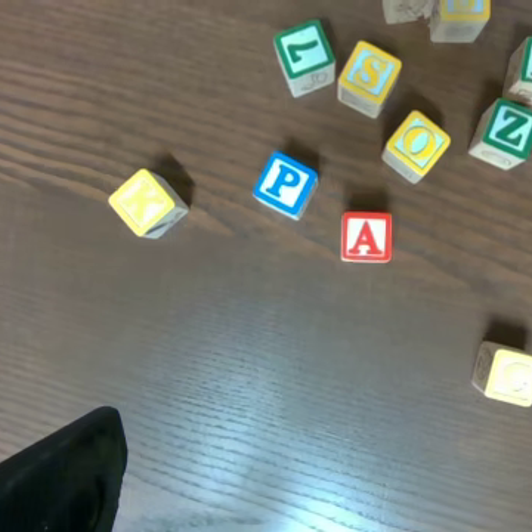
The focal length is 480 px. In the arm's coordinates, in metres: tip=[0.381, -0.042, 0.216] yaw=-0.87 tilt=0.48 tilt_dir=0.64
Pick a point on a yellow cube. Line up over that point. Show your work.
Yellow cube: at (147, 204)
Spot straight below the gripper: (321, 325)
Offset right in the image ≈ -0.105 m
Offset up in the image ≈ 0.074 m
Image right, in the arm's axes = (cos(yaw), sin(yaw)) = (cos(-0.87), sin(-0.87)) = (0.645, -0.764)
Image up, in the arm's axes = (-sin(yaw), cos(yaw)) = (0.764, 0.645)
Move = offset right × image right + offset up × image up = -0.105 × (0.645, -0.764) + 0.074 × (0.764, 0.645) = (-0.011, 0.128) m
Target = tip + move = (0.381, -0.042) + (-0.011, 0.128) = (0.370, 0.086) m
Distance to move = √((-0.011)² + 0.128²) = 0.128 m
Already lined up (within 0.02 m)? 0.128 ≥ 0.02, so no
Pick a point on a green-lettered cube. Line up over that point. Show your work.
Green-lettered cube: at (509, 127)
Spot straight below the gripper: (321, 325)
Offset right in the image ≈ 0.111 m
Offset up in the image ≈ 0.122 m
Image right, in the arm's axes = (cos(yaw), sin(yaw)) = (cos(-0.87), sin(-0.87)) = (0.645, -0.764)
Image up, in the arm's axes = (-sin(yaw), cos(yaw)) = (0.764, 0.645)
Move = offset right × image right + offset up × image up = 0.111 × (0.645, -0.764) + 0.122 × (0.764, 0.645) = (0.165, -0.006) m
Target = tip + move = (0.381, -0.042) + (0.165, -0.006) = (0.546, -0.048) m
Distance to move = √(0.165² + (-0.006)²) = 0.165 m
Already lined up (within 0.02 m)? 0.165 ≥ 0.02, so no
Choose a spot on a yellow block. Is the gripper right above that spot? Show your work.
Yellow block: at (515, 368)
Spot straight below the gripper: (321, 325)
Offset right in the image ≈ 0.115 m
Offset up in the image ≈ -0.023 m
Image right, in the arm's axes = (cos(yaw), sin(yaw)) = (cos(-0.87), sin(-0.87)) = (0.645, -0.764)
Image up, in the arm's axes = (-sin(yaw), cos(yaw)) = (0.764, 0.645)
Move = offset right × image right + offset up × image up = 0.115 × (0.645, -0.764) + (-0.023) × (0.764, 0.645) = (0.057, -0.103) m
Target = tip + move = (0.381, -0.042) + (0.057, -0.103) = (0.438, -0.145) m
Distance to move = √(0.057² + (-0.103)²) = 0.118 m
Lined up (within 0.02 m)? 0.118 ≥ 0.02, so no
